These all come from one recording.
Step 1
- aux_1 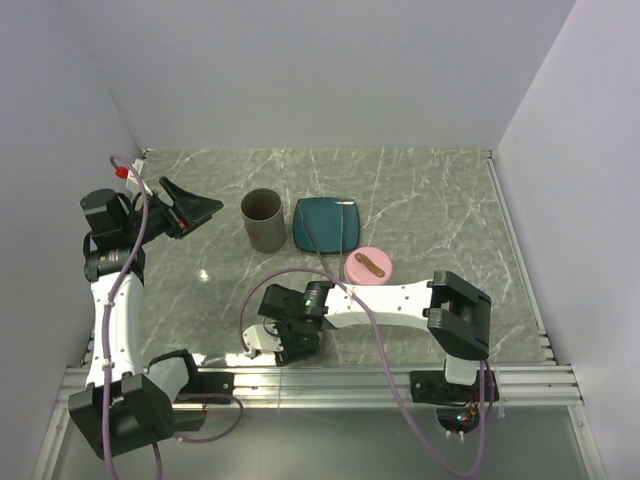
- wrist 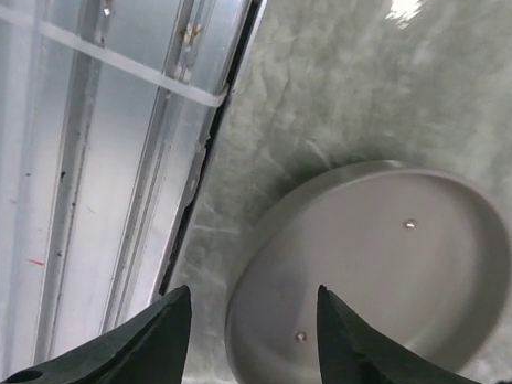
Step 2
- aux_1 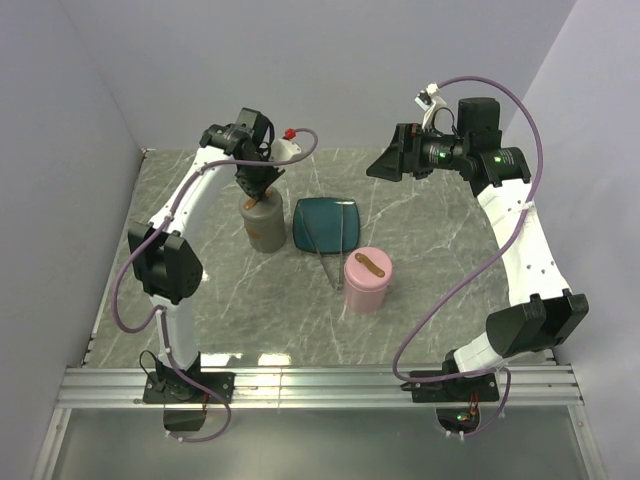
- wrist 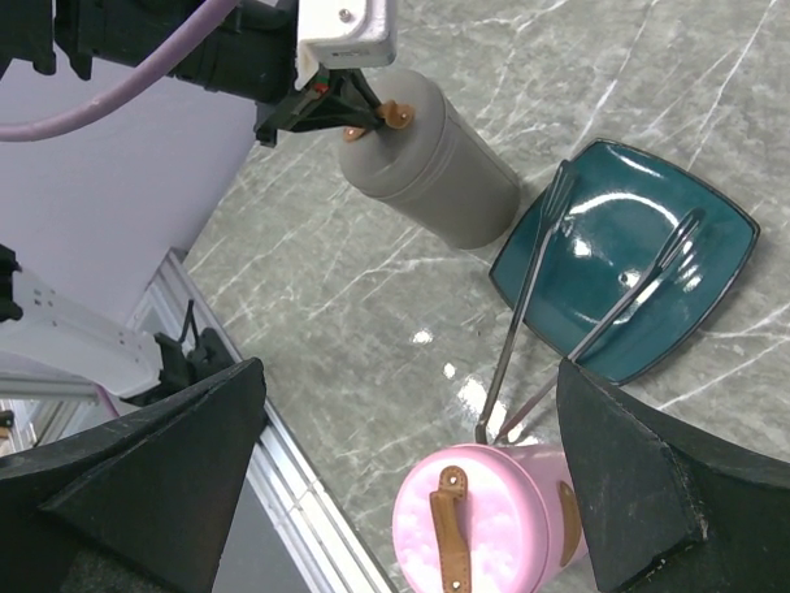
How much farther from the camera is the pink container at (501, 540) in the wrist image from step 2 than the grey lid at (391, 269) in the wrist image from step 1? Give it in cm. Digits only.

13.0

